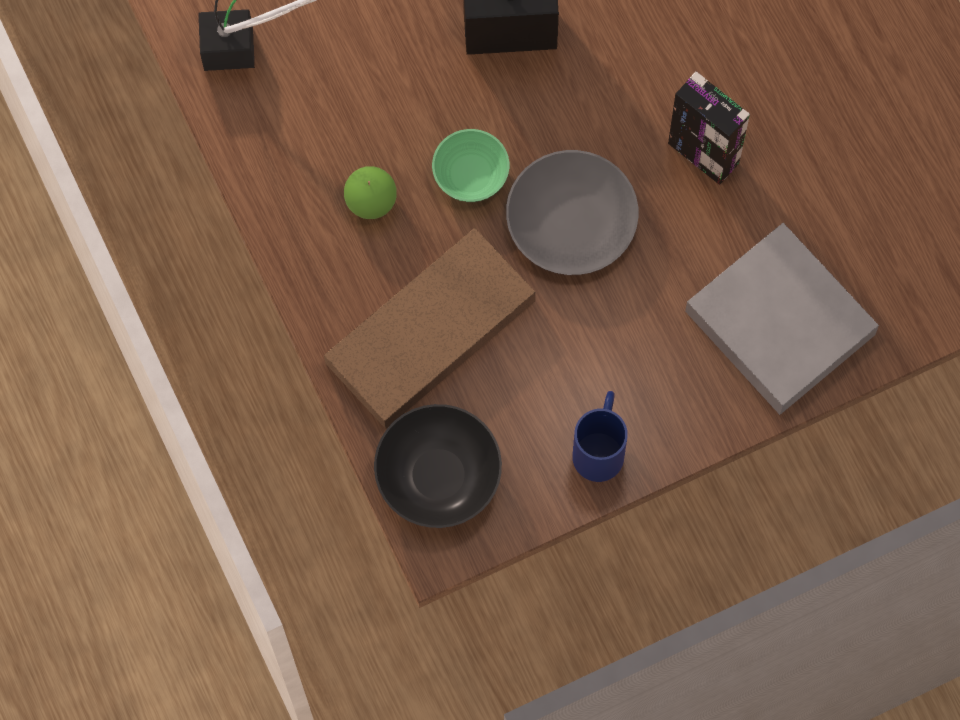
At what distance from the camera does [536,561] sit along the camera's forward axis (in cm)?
467.7

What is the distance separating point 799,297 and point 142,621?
128.7cm

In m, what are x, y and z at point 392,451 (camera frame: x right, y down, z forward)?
(-0.111, 0.116, 3.862)

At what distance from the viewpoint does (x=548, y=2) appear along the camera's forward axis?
3.928 metres

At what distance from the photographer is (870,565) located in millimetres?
3273

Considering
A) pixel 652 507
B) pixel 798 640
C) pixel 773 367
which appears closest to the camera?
pixel 798 640

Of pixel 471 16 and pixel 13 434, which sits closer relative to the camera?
pixel 471 16

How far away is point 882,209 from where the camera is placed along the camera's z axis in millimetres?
3975

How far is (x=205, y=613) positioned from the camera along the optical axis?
15.278 ft

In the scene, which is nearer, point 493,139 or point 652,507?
point 493,139

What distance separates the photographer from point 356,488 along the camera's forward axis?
4712 millimetres

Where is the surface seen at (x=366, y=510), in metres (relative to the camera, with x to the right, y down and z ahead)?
(-0.175, 0.232, 4.702)

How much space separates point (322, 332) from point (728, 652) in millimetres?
815

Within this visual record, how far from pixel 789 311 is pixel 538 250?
0.334 metres

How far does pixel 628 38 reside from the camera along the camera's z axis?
404.6 centimetres

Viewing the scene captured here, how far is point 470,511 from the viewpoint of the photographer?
383.2 centimetres

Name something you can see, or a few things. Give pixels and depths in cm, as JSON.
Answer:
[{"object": "mug", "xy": [600, 443], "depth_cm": 388.1}, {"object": "bowl", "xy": [437, 466], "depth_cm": 387.4}]

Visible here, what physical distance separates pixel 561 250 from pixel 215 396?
3.193ft
